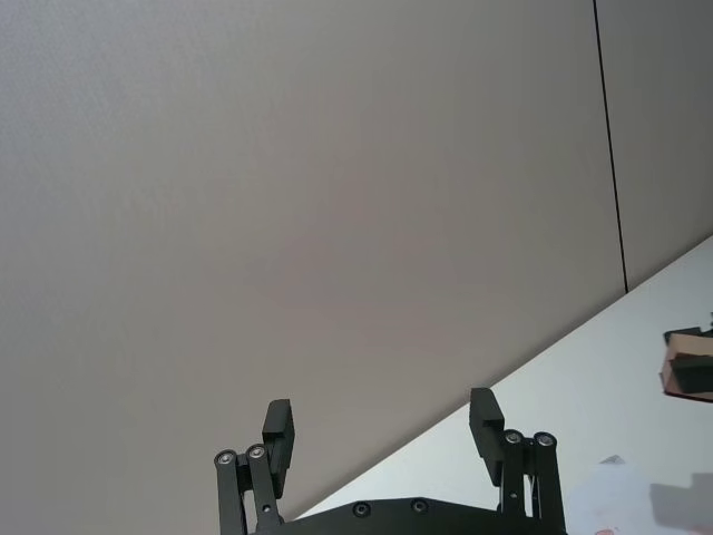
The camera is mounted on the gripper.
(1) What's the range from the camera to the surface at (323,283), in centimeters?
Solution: 38.9 centimeters
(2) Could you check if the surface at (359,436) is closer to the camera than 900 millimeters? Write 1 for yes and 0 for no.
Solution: 1
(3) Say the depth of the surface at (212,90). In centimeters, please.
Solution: 31.8 centimeters
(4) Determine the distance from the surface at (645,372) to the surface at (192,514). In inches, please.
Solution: 17.3 inches
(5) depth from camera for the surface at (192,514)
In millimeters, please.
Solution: 369 millimeters
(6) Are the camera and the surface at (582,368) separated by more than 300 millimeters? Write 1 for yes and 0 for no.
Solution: 1
